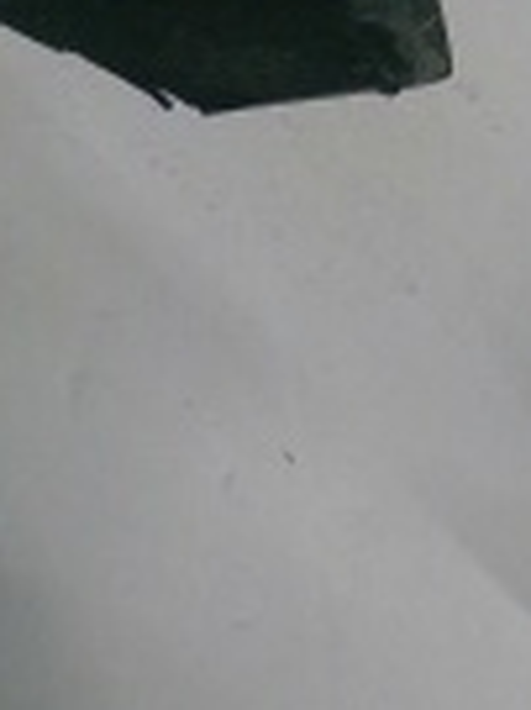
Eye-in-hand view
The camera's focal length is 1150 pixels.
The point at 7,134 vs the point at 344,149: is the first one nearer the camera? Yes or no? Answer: Yes
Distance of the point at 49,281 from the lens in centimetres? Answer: 14.7 centimetres
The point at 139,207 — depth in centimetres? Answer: 15.9 centimetres
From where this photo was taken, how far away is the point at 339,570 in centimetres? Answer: 15.6 centimetres
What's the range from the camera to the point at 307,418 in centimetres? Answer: 16.2 centimetres
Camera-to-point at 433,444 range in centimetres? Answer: 17.4 centimetres
